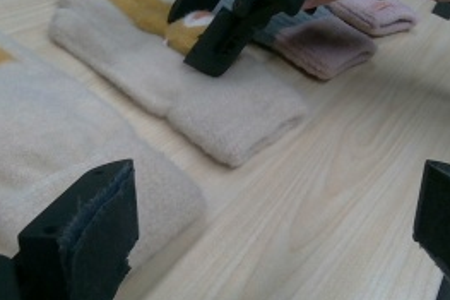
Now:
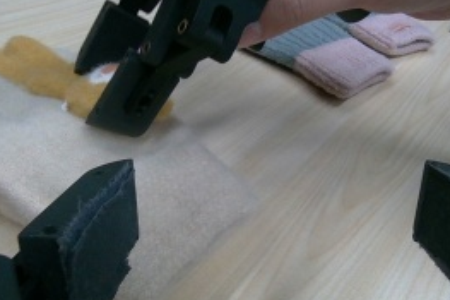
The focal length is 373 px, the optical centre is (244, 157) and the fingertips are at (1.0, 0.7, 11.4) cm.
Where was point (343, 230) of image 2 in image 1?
[326, 219]
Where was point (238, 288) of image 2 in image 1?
[216, 284]
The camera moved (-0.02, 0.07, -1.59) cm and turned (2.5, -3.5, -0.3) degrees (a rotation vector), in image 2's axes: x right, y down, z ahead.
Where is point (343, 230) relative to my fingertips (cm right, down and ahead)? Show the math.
Match in image 1: (326, 219)
Lens distortion: small
With the camera's turn undone = (326, 219) rotated by (-2.5, 3.5, 0.3) degrees = (351, 237)
Shift in x = 351 - 343 = 8 px, too small to triangulate
Estimated depth ≈ 20.5 cm
Right of the camera = (x - centre x) * depth / focal length = (343 - 244) * 20.5 / 373 = 5.4 cm
Down from the camera = (y - centre y) * depth / focal length = (230 - 157) * 20.5 / 373 = 4.0 cm
From the fingertips = (right, down, depth) - fingertips = (5.4, 4.0, 20.5) - (1.0, 0.7, 11.4) = (4.4, 3.3, 9.1) cm
Between the fingers? no
